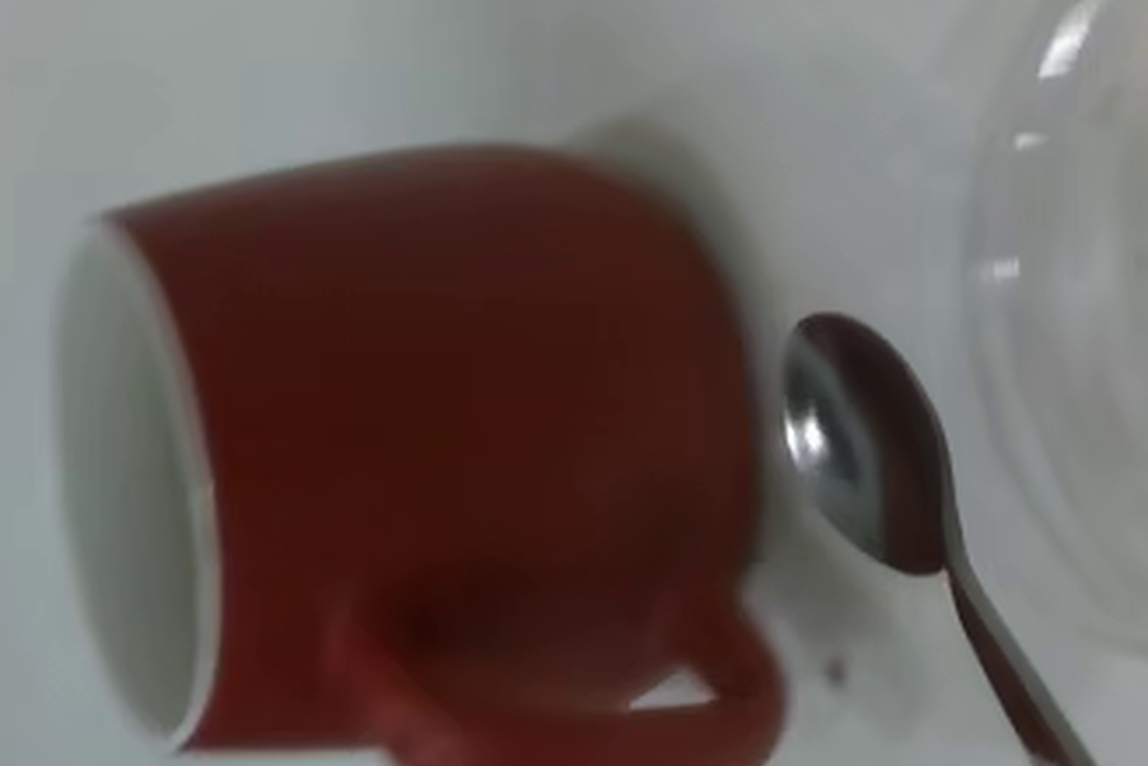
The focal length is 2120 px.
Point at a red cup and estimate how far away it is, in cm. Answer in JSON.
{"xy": [411, 442], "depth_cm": 28.1}
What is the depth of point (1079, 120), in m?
0.246
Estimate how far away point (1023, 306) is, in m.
0.260
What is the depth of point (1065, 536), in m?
0.260
